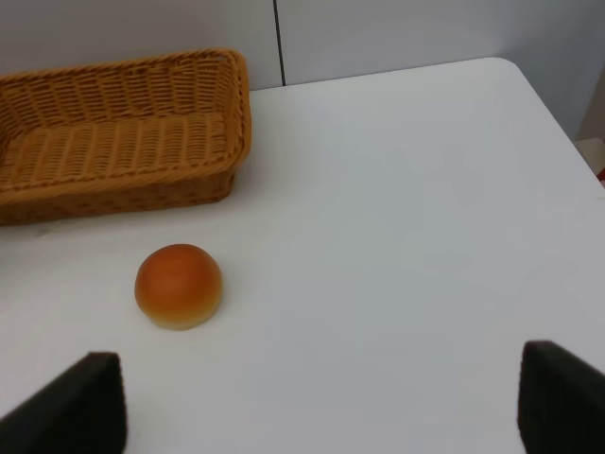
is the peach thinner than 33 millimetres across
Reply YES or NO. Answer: NO.
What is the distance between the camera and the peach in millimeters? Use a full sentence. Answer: The peach is at a depth of 422 millimetres.
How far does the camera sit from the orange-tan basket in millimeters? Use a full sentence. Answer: Judging by eye, the orange-tan basket is 509 millimetres from the camera.
